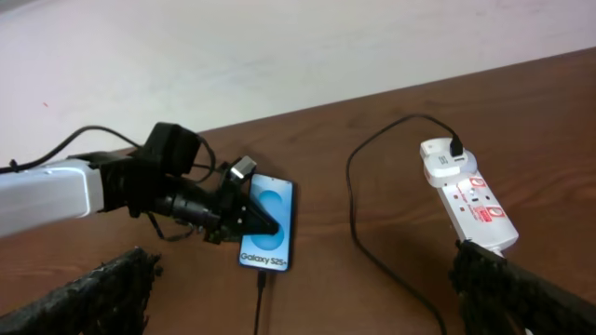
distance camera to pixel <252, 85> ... 67 centimetres
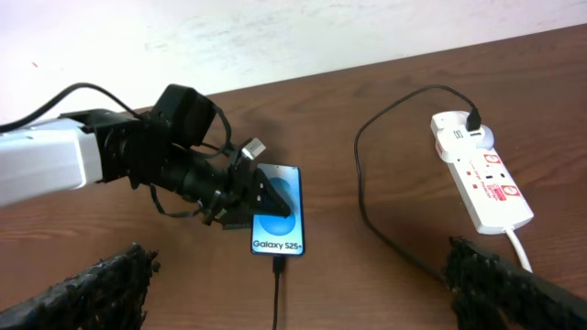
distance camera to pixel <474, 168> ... 41 centimetres
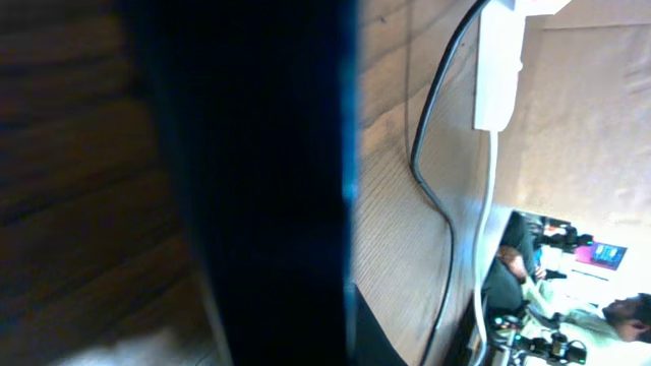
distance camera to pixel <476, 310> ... 49 centimetres
